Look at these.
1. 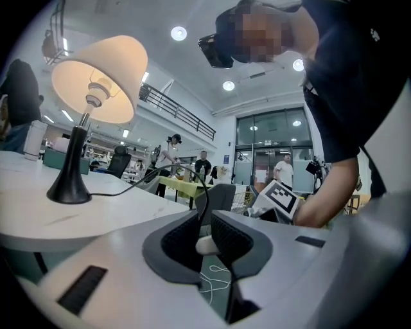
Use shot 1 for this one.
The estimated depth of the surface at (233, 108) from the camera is 4.55 m.
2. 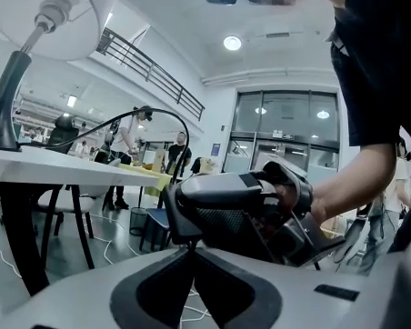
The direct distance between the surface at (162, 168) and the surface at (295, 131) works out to 4.23 m.
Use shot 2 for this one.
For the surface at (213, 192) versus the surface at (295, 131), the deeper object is the surface at (295, 131).
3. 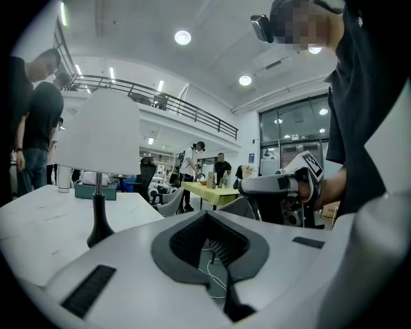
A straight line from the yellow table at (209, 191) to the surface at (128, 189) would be 1.44 m long.
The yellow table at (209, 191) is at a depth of 1.27 m.
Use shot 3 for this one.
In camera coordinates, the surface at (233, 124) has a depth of 4.92 m.
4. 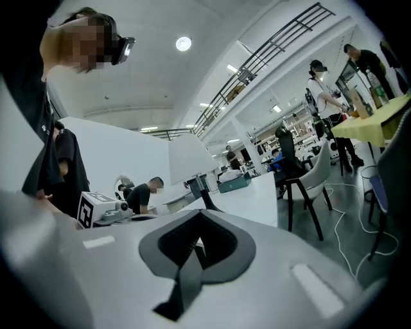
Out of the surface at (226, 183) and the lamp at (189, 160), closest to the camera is the lamp at (189, 160).
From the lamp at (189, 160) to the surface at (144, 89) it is 5.64 m.
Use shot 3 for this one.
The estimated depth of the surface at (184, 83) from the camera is 3.87 m.
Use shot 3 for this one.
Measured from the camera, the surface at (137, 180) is 1.45 m away.
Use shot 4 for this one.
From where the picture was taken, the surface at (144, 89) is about 3.68 m away.
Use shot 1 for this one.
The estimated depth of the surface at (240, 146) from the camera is 4.56 m.
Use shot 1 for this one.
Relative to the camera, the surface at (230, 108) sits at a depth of 4.57 m.
